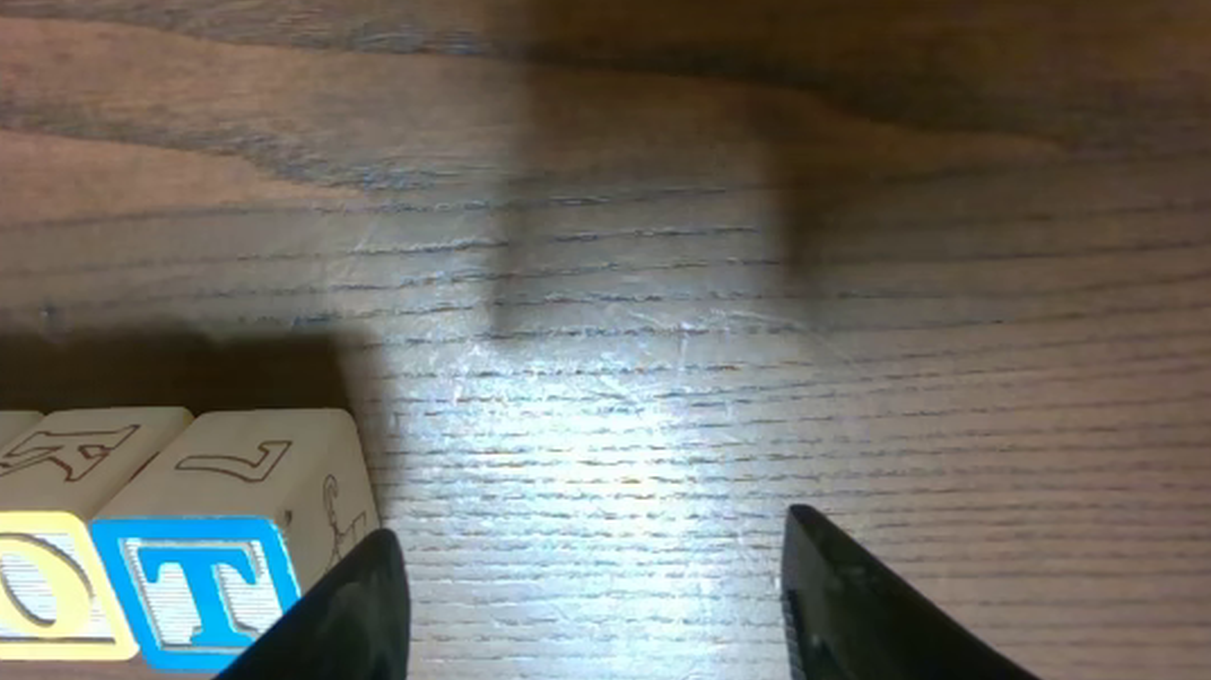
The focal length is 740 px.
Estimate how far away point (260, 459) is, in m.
0.115
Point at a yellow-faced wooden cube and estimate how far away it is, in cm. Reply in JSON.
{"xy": [1, 534], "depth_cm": 10.9}
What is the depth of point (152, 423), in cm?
12.7
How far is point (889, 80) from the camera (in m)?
0.101
